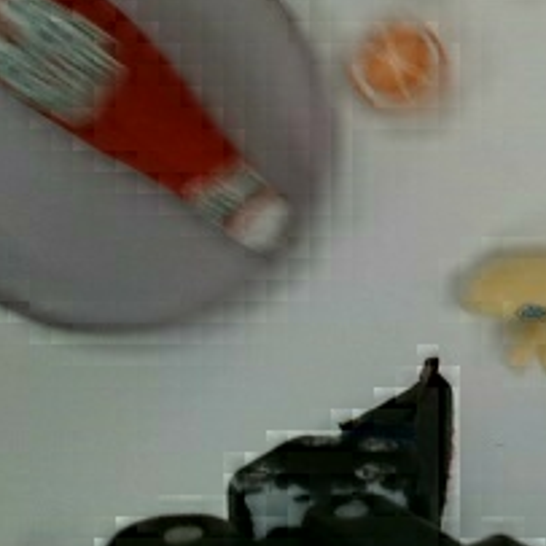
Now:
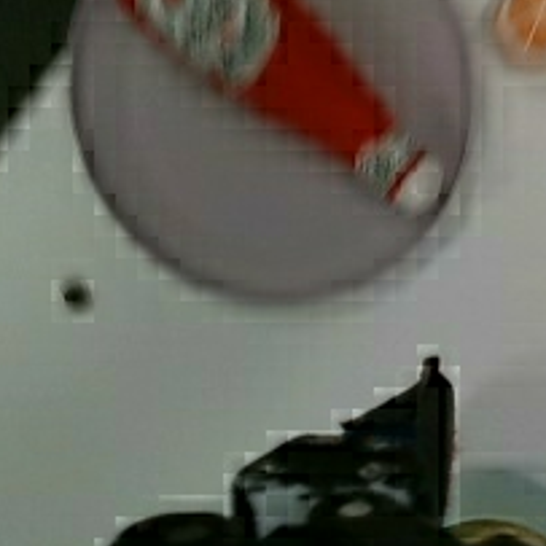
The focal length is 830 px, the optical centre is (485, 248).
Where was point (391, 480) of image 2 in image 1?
on the gripper
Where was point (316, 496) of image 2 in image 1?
on the gripper
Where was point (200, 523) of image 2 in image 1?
on the gripper
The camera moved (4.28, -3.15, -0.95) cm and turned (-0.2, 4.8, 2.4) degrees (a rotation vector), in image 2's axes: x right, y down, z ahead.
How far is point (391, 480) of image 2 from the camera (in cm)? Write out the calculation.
Match in image 1: it moves with the camera, so can't triangulate
Estimated depth: about 11.0 cm
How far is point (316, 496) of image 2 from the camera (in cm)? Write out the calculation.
Match in image 1: it moves with the camera, so can't triangulate
Estimated depth: about 10.5 cm
